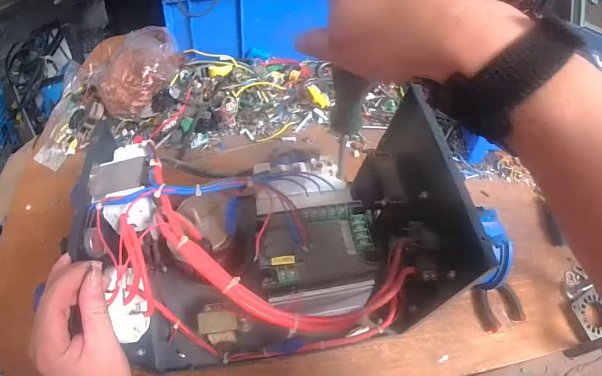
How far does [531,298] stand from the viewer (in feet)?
1.33

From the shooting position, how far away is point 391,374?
0.36 m

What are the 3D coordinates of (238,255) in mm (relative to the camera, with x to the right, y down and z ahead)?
(-69, 71, 384)

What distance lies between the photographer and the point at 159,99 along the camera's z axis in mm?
593

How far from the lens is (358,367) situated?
0.37m

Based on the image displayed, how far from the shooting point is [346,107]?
10.90 inches

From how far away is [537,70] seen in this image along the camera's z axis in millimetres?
114

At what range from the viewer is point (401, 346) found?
0.38m

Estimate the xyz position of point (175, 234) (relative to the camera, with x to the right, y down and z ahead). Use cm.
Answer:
(-9.9, 3.2, 26.6)

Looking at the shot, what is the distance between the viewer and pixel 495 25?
0.12 metres

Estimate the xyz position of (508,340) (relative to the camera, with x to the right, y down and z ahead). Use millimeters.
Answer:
(262, 196, 375)

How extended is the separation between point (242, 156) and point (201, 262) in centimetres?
29.8

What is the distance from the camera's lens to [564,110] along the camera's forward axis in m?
0.11
